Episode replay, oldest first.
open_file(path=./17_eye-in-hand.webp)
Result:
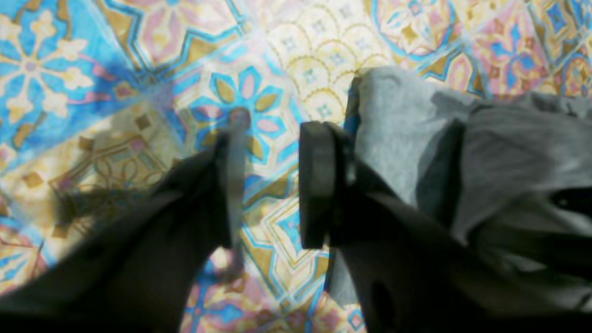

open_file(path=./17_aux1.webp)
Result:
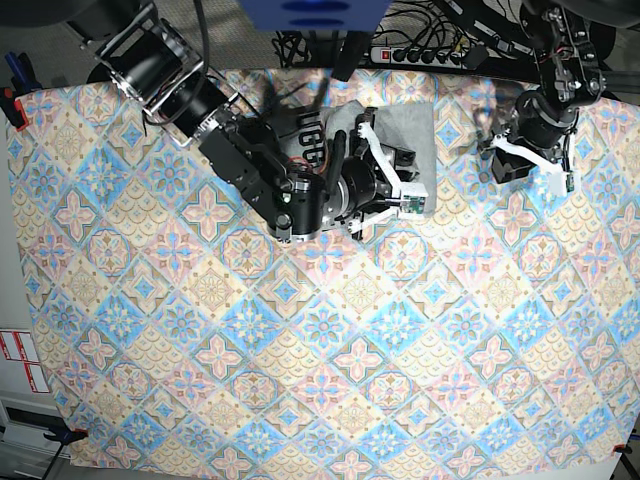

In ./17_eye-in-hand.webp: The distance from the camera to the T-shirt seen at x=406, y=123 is 23.7cm.
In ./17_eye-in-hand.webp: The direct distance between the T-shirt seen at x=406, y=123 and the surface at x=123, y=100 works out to 20.3cm.
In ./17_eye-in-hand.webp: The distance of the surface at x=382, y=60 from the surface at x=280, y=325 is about 21.9cm.
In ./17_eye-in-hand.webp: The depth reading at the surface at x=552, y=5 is 32.5cm.
